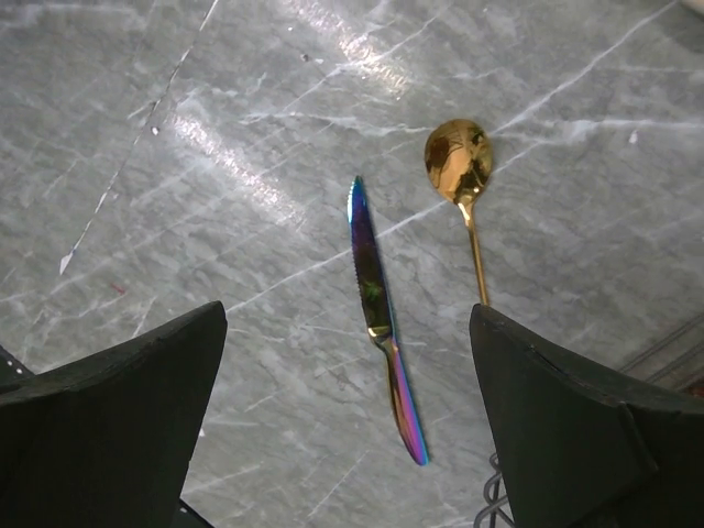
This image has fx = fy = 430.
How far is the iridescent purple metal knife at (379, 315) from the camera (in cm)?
32.1
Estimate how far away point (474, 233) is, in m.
0.281
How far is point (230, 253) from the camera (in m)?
0.319
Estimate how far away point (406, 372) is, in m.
0.314
